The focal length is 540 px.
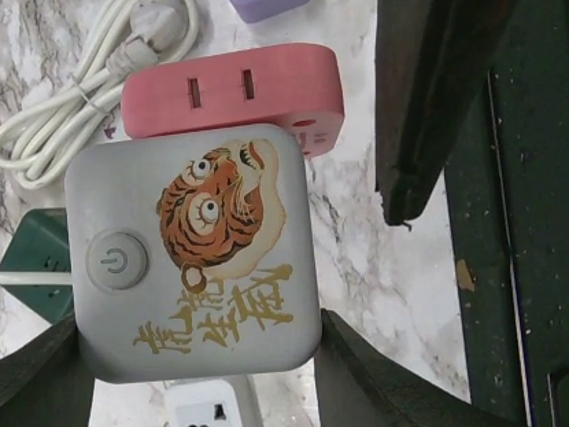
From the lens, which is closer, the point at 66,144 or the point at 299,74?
the point at 299,74

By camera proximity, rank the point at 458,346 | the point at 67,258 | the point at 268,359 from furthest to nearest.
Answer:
1. the point at 458,346
2. the point at 67,258
3. the point at 268,359

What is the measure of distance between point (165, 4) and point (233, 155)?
0.232m

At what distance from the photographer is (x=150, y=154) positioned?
0.399 ft

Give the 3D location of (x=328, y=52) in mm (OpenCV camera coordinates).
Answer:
(10, -38, 132)

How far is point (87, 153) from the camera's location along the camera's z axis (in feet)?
0.401

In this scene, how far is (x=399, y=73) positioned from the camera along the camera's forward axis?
7.3 cm

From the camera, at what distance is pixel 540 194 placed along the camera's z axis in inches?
12.80

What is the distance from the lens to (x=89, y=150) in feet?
0.403

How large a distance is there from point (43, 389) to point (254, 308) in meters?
0.047

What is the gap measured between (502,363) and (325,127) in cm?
25.3

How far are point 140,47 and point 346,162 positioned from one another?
14.2cm

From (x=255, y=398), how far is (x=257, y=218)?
26.2 centimetres

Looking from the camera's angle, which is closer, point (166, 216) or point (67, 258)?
point (166, 216)

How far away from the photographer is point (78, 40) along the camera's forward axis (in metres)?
0.366

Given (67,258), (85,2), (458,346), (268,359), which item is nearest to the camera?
(268,359)

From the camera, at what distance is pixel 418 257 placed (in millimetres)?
335

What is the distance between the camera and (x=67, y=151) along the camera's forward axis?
34.9cm

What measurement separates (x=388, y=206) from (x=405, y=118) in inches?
0.73

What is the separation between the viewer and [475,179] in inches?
13.17

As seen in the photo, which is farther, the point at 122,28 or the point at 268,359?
the point at 122,28

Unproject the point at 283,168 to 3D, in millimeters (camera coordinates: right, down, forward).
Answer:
(-1, -10, 121)

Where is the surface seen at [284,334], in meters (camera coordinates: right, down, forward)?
(0.000, 0.027, 0.117)
